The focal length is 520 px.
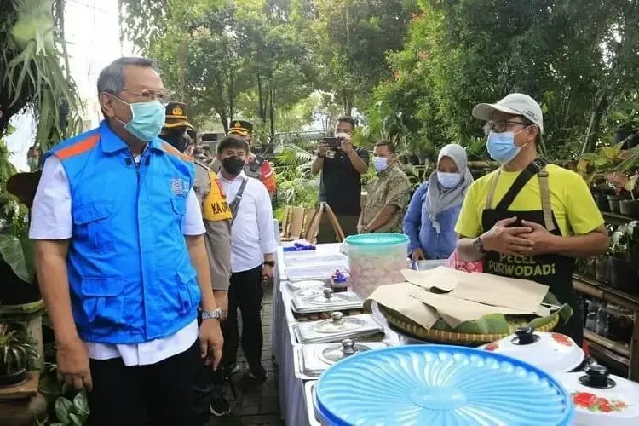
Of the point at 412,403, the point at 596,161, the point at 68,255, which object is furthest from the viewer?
the point at 596,161

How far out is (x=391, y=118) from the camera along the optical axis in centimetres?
855

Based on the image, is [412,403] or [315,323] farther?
[315,323]

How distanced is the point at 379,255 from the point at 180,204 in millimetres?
916

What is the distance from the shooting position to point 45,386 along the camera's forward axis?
8.83 ft

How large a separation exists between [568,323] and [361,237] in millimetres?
958

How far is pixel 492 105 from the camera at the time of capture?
207 cm

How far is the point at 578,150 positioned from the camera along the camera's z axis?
4797mm

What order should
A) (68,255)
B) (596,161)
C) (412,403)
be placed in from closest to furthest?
(412,403) → (68,255) → (596,161)

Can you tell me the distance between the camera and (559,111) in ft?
16.7

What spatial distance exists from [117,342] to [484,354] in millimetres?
1168

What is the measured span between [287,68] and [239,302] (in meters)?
14.3

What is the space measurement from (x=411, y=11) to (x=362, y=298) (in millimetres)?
9233

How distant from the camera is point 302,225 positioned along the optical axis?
624 centimetres

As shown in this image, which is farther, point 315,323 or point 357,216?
point 357,216

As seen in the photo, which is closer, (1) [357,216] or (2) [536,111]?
(2) [536,111]

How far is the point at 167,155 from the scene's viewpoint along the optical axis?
1.88 m

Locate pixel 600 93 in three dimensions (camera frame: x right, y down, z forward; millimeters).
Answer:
(2315, -987, 4262)

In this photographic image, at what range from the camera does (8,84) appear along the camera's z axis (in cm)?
256

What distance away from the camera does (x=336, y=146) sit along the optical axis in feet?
16.0

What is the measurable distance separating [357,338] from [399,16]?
10.5m

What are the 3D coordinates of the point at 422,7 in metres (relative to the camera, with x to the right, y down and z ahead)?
(1.25, -2.51, 6.29)

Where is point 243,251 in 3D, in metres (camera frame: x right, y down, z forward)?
(-0.52, 0.26, 3.52)
